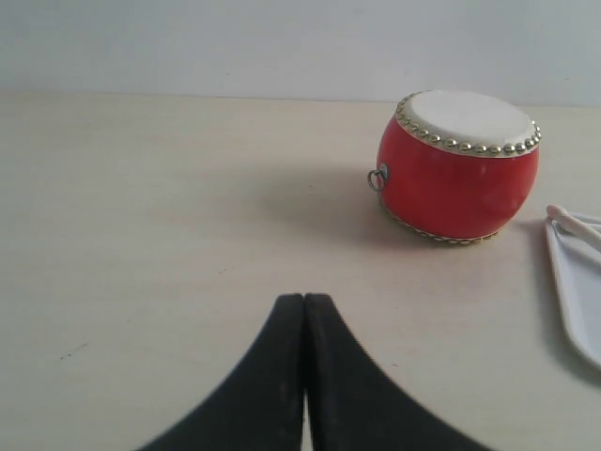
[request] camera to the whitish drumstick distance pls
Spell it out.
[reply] forty-three centimetres
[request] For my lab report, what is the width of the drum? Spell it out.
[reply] thirteen centimetres
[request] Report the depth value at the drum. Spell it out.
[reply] thirty-seven centimetres
